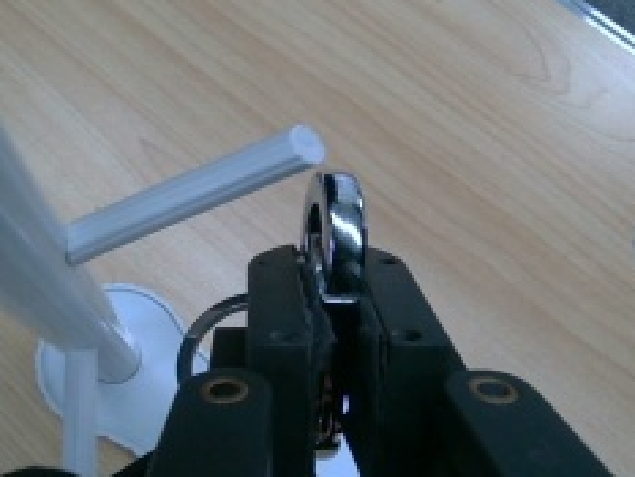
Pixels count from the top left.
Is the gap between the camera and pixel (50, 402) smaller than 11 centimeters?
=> No.
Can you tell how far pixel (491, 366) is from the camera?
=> 25.8 centimeters.
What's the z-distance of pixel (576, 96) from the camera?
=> 31.5 centimeters.
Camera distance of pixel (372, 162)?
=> 28.3 centimeters.
